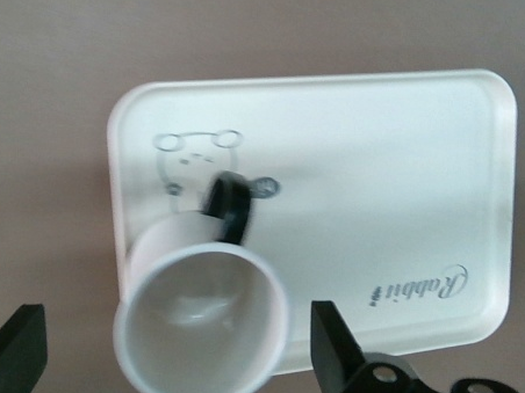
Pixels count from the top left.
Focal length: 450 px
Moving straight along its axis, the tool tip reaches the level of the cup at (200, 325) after 14.2 centimeters.
